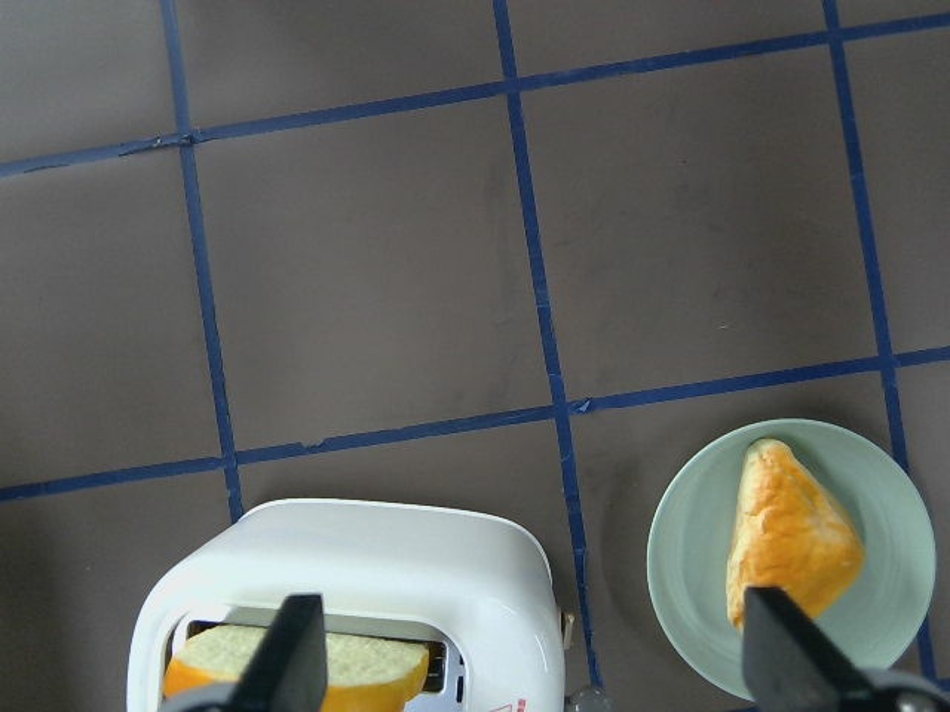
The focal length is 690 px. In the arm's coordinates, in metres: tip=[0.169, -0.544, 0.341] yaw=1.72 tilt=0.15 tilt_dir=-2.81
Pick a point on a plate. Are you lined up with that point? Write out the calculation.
Plate: pixel (879, 614)
Going straight down, the gripper lands at: (511, 462)
Offset right in the image ≈ 0.262 m
Offset up in the image ≈ -0.114 m
Image right, in the arm's axes = (cos(yaw), sin(yaw)) = (cos(1.72), sin(1.72)) = (-0.149, 0.989)
Image up, in the arm's axes = (-sin(yaw), cos(yaw)) = (-0.989, -0.149)
Move = offset right · image right + offset up · image up = 0.262 · (-0.149, 0.989) + (-0.114) · (-0.989, -0.149) = (0.074, 0.276) m
New position = tip + move = (0.169, -0.544) + (0.074, 0.276) = (0.243, -0.268) m
Distance to move = √(0.074² + 0.276²) = 0.286 m
Lined up (within 0.02 m)? 0.286 ≥ 0.02, so no
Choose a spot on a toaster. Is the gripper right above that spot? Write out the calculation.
Toaster: pixel (447, 579)
Going straight down, the gripper lands at: (511, 462)
Offset right in the image ≈ -0.036 m
Offset up in the image ≈ -0.044 m
Image right, in the arm's axes = (cos(yaw), sin(yaw)) = (cos(1.72), sin(1.72)) = (-0.149, 0.989)
Image up, in the arm's axes = (-sin(yaw), cos(yaw)) = (-0.989, -0.149)
Move = offset right · image right + offset up · image up = -0.036 · (-0.149, 0.989) + (-0.044) · (-0.989, -0.149) = (0.049, -0.029) m
New position = tip + move = (0.169, -0.544) + (0.049, -0.029) = (0.218, -0.573) m
Distance to move = √(0.049² + (-0.029)²) = 0.057 m
Lined up (within 0.02 m)? 0.057 ≥ 0.02, so no
